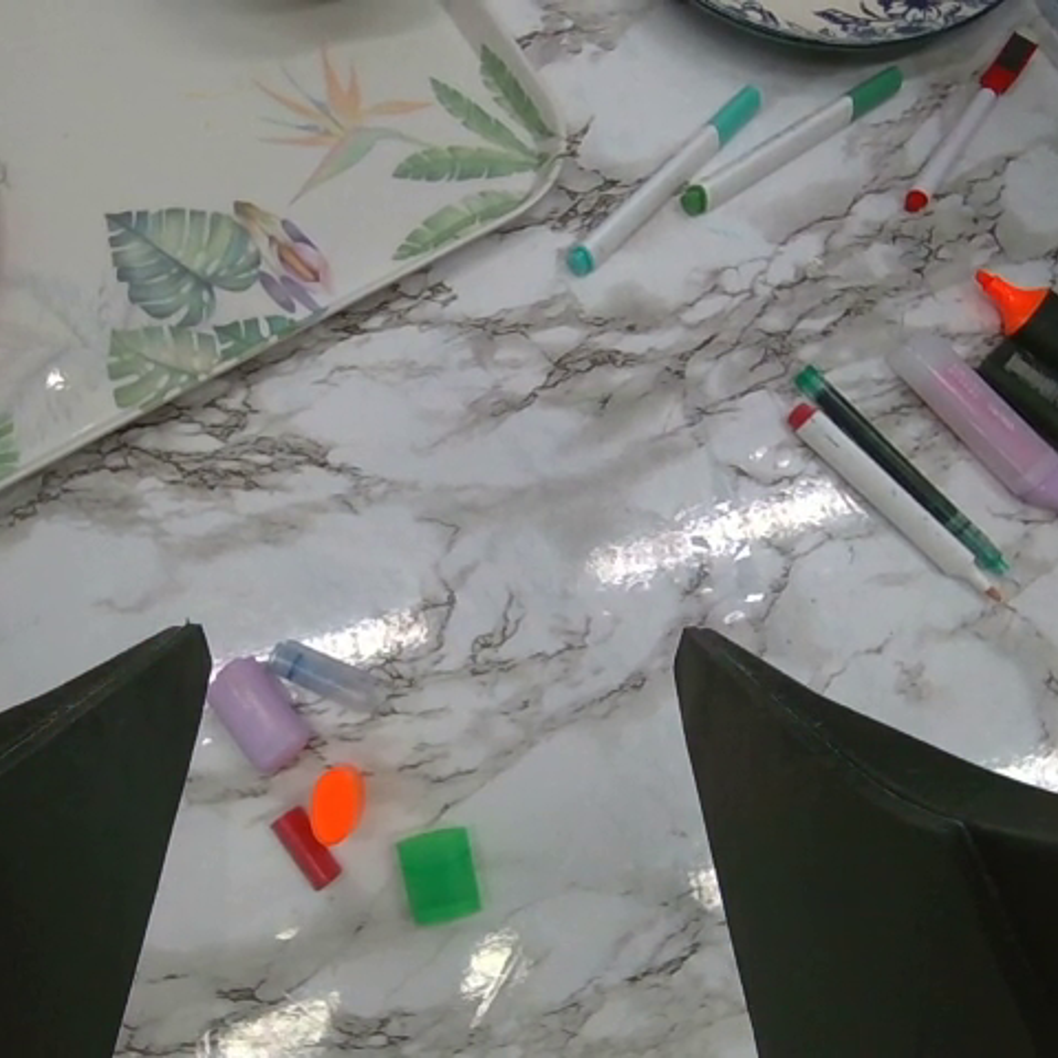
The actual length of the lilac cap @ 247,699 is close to 4.3 cm.
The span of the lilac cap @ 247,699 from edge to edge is 2.5 cm.
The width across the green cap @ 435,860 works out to 2.7 cm.
